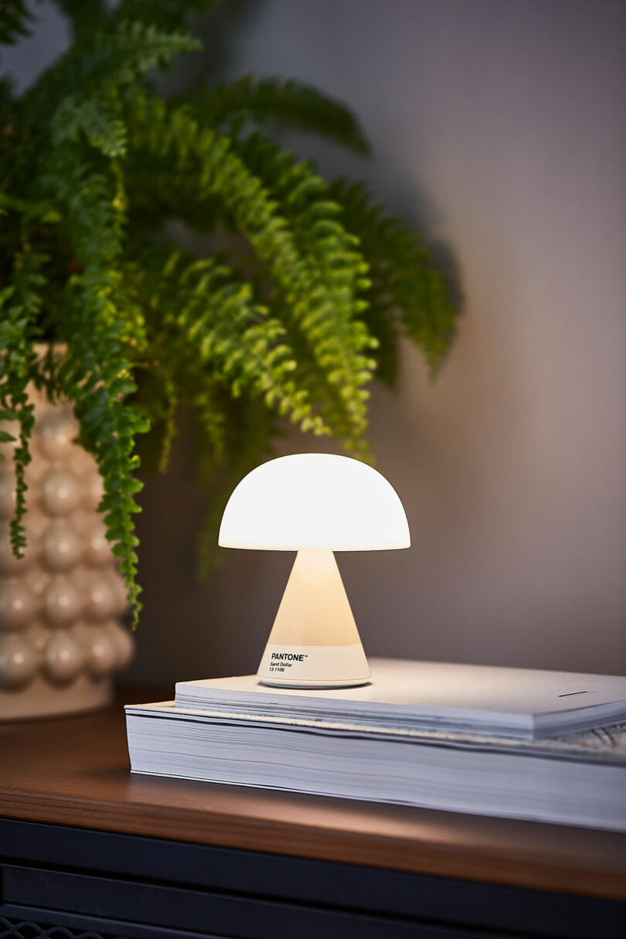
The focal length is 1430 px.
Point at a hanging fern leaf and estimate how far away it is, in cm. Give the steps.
Location: (274, 244)
Opposite edges: (141, 95), (364, 427)
Apparent span = √((364 − 141)² + (427 − 95)²) = 400 px
Physical span ≈ 33.9 cm
Distance from the camera = focal length × physical span / apparent span = 1430 × 33.9 / 400 = 121.2 cm
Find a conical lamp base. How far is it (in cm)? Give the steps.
Location: (314, 630)
Opposite edges: (314, 687), (315, 549)
Apparent span = √((315 − 314)² + (687 − 549)²) = 138 px
Physical span ≈ 10.1 cm
Distance from the camera = focal length × physical span / apparent span = 1430 × 10.1 / 138 = 104.7 cm
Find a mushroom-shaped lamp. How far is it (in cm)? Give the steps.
Location: (314, 581)
Opposite edges: (314, 454), (314, 686)
Apparent span = 686 − 454 = 232 px
Physical span ≈ 17.0 cm
Distance from the camera = focal length × physical span / apparent span = 1430 × 17.0 / 232 = 104.8 cm
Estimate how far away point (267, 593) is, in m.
1.412
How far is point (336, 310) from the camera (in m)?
1.187
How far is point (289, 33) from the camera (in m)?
1.431
